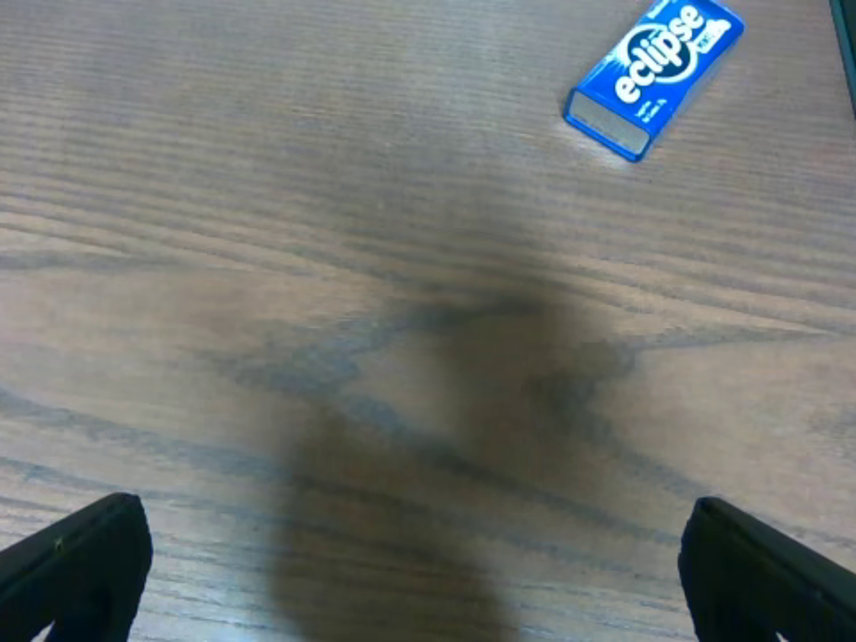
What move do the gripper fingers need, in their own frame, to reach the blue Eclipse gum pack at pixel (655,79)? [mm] 97 millimeters to the right, 58 millimeters up and 178 millimeters forward.
